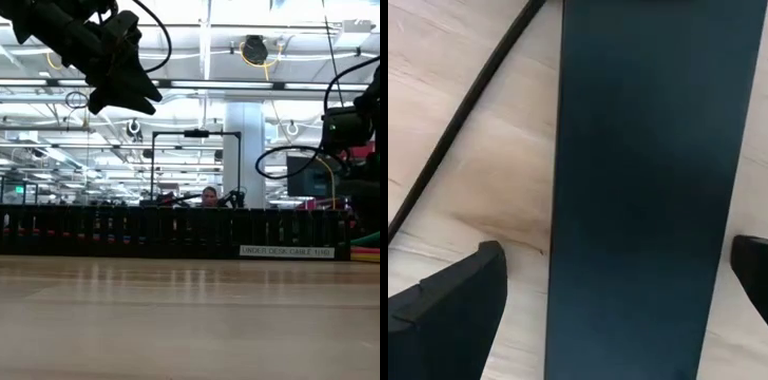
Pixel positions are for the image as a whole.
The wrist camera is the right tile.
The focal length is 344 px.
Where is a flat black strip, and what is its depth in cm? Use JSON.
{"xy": [653, 158], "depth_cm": 8.6}
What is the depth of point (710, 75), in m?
0.082
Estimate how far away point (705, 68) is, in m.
0.081
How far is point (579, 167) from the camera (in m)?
0.086
